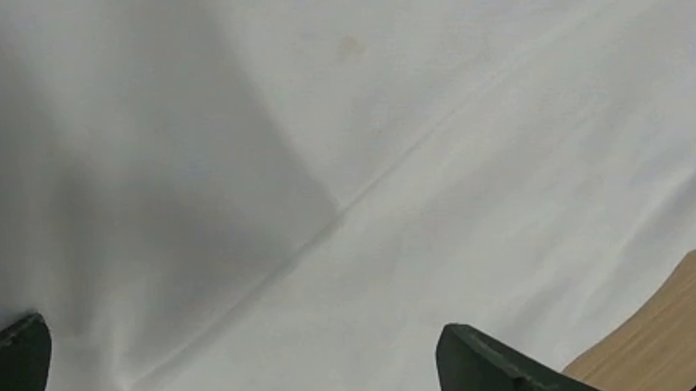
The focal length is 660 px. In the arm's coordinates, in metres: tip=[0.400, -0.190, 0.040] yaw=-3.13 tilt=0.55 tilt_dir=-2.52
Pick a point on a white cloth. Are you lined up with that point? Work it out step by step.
White cloth: pixel (258, 113)
Where the gripper would land: (204, 272)
Offset right in the image ≈ 0.014 m
Offset up in the image ≈ 0.041 m
Image right, in the arm's axes = (cos(yaw), sin(yaw)) = (cos(-3.13), sin(-3.13)) = (-1.000, -0.012)
Image up, in the arm's axes = (-sin(yaw), cos(yaw)) = (0.012, -1.000)
Move = offset right * image right + offset up * image up = 0.014 * (-1.000, -0.012) + 0.041 * (0.012, -1.000) = (-0.014, -0.041) m
Goal = tip + move = (0.400, -0.190) + (-0.014, -0.041) = (0.386, -0.231) m
Distance to move = sqrt((-0.014)^2 + (-0.041)^2) = 0.043 m
Lined up (within 0.02 m)? 0.043 >= 0.02, so no
